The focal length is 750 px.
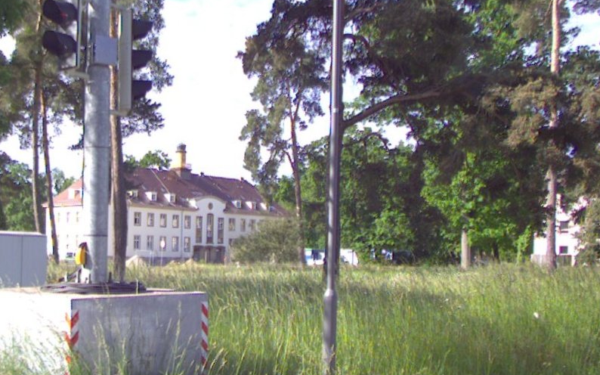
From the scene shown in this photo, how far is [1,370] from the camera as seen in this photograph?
5275 mm

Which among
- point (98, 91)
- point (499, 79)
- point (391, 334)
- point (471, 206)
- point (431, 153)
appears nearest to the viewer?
point (98, 91)

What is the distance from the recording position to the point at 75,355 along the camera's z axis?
16.6 feet

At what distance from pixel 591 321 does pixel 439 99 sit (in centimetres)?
1162

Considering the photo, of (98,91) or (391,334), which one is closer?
(98,91)

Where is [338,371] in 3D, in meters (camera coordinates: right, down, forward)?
(0.32, 1.53, 6.56)

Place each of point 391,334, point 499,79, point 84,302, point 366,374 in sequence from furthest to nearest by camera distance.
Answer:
point 499,79 > point 391,334 > point 366,374 > point 84,302

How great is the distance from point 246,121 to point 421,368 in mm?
63723

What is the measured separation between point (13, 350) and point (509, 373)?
4.96 meters

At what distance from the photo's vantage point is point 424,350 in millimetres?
8176

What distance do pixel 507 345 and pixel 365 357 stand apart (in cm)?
175

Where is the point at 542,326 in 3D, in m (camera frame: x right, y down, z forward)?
(2.72, 1.57, 9.26)

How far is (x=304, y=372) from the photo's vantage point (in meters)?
6.52

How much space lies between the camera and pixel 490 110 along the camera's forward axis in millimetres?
17590

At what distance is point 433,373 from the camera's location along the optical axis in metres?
7.12

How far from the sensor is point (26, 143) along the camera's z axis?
54617mm

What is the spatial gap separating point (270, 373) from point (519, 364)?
2.70m

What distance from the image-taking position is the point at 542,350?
347 inches

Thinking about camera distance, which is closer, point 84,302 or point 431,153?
point 84,302

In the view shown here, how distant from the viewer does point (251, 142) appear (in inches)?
2802

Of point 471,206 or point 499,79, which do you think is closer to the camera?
point 499,79

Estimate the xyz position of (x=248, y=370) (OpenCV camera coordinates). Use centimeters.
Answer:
(-43, 151, 637)

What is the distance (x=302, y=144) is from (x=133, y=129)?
20.7 metres
